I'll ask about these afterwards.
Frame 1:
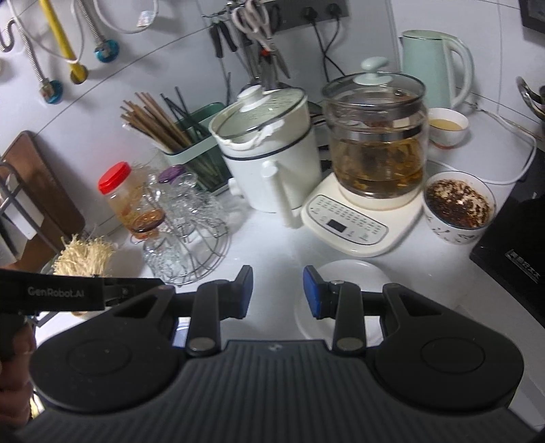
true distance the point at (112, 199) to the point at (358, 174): 49.8 centimeters
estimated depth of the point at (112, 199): 47.5 centimeters
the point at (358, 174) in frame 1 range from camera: 34.6 centimeters
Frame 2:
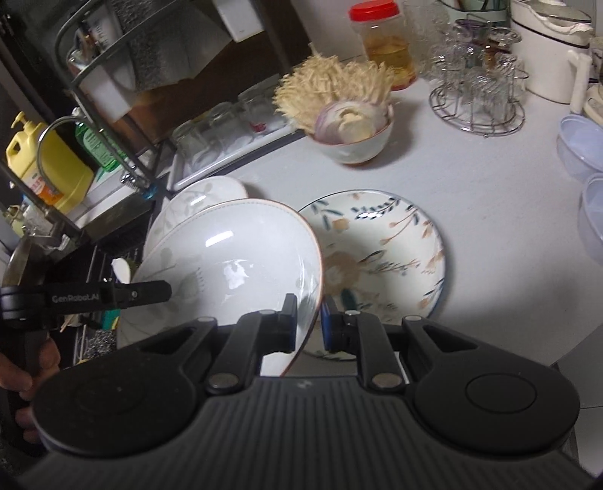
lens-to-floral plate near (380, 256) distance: 28.2 centimeters
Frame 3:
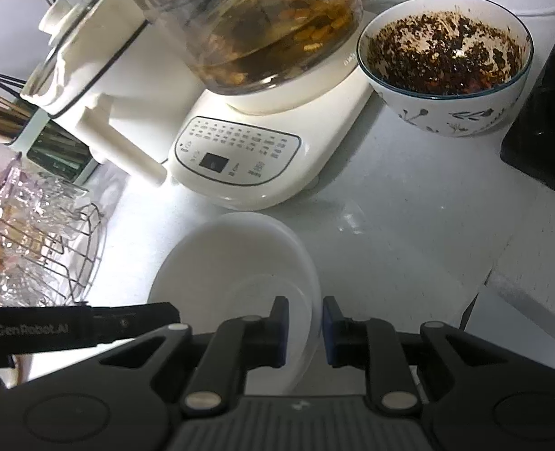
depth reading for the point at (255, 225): 17.3 centimeters
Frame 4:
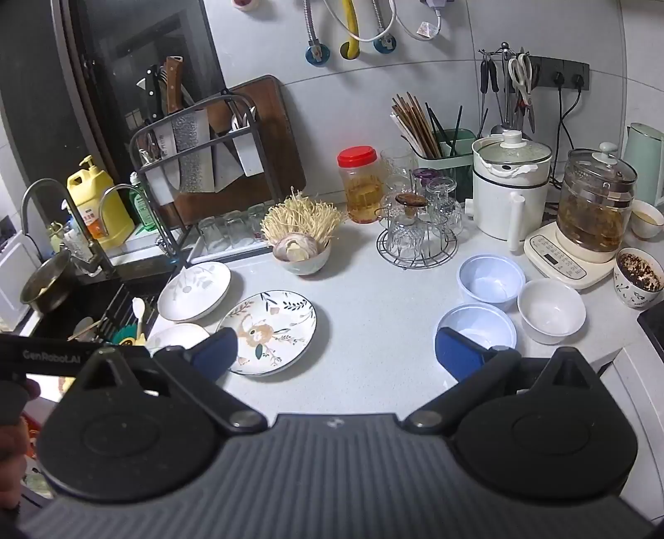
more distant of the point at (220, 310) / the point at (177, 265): the point at (177, 265)
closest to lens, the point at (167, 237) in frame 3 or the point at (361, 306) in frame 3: the point at (361, 306) in frame 3
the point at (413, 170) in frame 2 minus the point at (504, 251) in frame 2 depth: 9.9 centimeters
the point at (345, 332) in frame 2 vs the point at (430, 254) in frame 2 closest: the point at (345, 332) in frame 2
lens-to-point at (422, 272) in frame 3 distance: 18.9 centimeters
